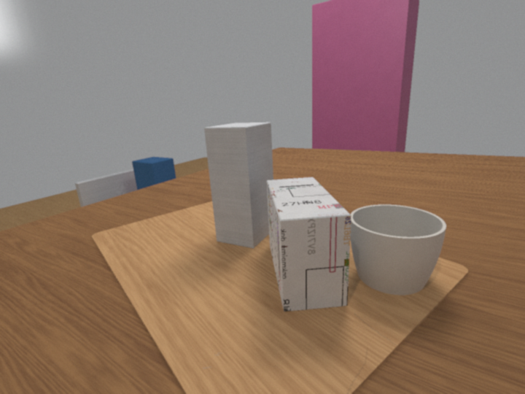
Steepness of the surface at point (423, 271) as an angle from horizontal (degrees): 80°
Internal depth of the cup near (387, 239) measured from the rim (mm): 50 mm
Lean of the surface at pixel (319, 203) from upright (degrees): 90°
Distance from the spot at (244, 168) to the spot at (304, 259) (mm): 127 mm
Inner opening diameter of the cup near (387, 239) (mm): 70 mm
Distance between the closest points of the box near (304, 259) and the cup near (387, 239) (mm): 15 mm
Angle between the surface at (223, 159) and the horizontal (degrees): 90°
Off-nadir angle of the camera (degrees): 72°
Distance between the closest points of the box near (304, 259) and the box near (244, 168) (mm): 14 mm
